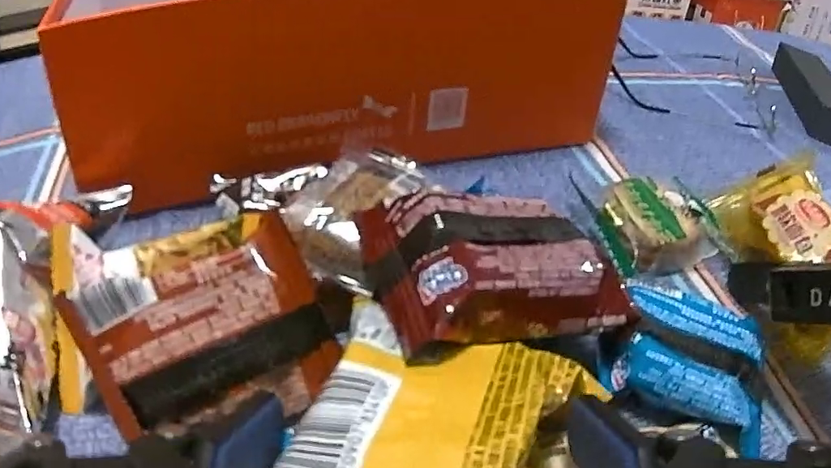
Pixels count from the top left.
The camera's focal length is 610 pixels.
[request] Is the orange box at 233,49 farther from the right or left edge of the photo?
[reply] Right
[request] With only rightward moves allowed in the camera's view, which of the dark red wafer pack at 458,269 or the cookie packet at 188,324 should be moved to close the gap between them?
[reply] The cookie packet
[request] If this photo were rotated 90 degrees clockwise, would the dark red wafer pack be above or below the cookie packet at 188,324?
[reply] Below
